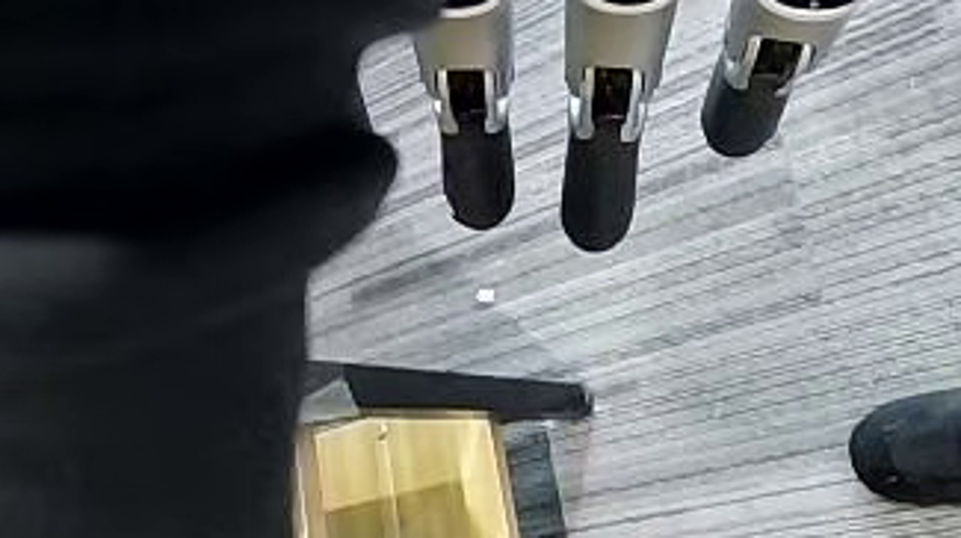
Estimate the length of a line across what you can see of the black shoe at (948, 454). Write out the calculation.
True size ≈ 6.4 cm
Opposite edges: (944, 392), (952, 504)
Apparent size = √((952 - 944)² + (504 - 392)²) = 112 px
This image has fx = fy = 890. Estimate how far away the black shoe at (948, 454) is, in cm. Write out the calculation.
Depth = focal length · true size / apparent size = 890 · 6.4 / 112 = 50.9 cm
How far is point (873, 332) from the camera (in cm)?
55.3
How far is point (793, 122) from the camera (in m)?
0.59
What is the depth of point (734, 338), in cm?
59.7
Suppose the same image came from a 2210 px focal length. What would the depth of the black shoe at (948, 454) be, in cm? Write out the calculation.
Depth = focal length · true size / apparent size = 2210 · 6.4 / 112 = 126.3 cm
